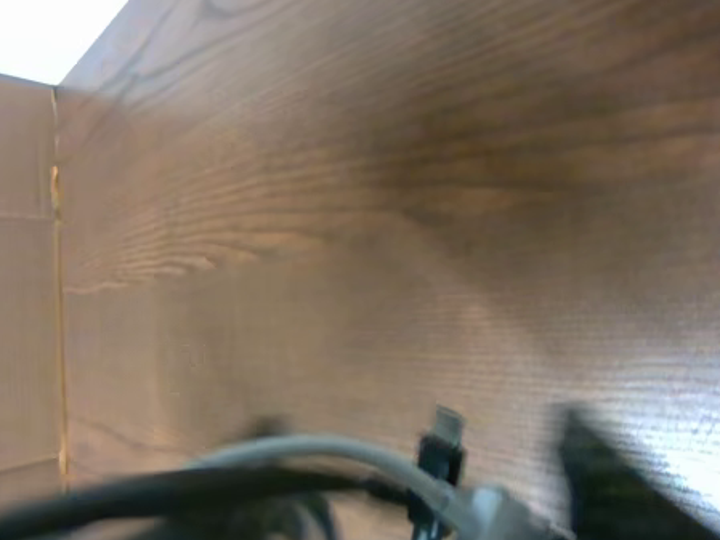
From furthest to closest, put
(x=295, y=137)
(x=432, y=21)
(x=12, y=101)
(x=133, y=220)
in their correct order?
(x=12, y=101) → (x=133, y=220) → (x=295, y=137) → (x=432, y=21)

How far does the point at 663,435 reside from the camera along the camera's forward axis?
0.21 meters

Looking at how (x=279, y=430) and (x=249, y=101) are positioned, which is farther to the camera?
(x=249, y=101)

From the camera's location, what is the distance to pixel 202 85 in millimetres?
518

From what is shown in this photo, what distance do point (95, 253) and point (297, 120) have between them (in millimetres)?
475

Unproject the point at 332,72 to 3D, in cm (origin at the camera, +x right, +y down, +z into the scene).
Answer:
(-1.8, -14.0, 37.4)

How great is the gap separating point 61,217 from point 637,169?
0.88m

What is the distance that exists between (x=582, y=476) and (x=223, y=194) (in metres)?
0.45

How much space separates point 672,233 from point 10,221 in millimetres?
917

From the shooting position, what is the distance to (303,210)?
398mm

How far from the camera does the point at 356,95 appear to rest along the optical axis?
0.35 meters

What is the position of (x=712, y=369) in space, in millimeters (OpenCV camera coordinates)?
(143, 40, 198)

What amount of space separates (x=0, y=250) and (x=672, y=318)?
91.6cm

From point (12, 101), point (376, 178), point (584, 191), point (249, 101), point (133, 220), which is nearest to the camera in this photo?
point (584, 191)

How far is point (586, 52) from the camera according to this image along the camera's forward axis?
0.24 meters

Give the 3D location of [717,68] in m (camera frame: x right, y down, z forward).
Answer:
(0.144, -0.081, 0.196)

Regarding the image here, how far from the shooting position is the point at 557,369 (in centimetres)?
24.8

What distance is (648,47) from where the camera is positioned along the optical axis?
216 millimetres

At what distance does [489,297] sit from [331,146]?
0.17 meters

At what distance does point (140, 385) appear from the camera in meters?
0.64

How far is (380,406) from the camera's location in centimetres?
33.9

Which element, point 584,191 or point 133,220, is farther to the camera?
point 133,220
